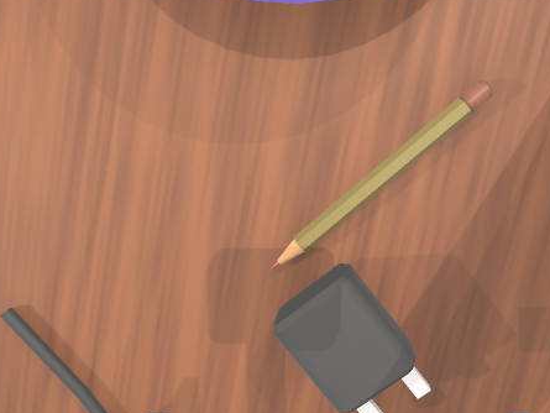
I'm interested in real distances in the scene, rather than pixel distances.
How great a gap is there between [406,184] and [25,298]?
0.550ft

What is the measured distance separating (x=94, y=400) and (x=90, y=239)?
0.232ft

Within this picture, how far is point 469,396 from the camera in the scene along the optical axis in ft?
0.649

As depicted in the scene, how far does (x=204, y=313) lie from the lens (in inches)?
8.17

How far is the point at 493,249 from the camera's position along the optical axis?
0.609 ft

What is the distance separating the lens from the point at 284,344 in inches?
7.08

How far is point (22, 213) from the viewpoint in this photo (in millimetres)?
211

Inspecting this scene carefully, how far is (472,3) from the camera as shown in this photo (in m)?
0.171

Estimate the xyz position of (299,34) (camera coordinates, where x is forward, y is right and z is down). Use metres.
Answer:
(0.182, 0.010, -0.065)

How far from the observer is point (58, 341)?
21.9 centimetres

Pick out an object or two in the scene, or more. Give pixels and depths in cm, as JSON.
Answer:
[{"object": "pencil", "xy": [388, 170], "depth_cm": 17.9}, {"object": "charger", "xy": [347, 343], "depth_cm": 17.5}]

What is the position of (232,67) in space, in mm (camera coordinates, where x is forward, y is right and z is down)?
(188, -16, -54)

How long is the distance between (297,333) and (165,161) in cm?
8.6

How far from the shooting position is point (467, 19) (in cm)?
17.3
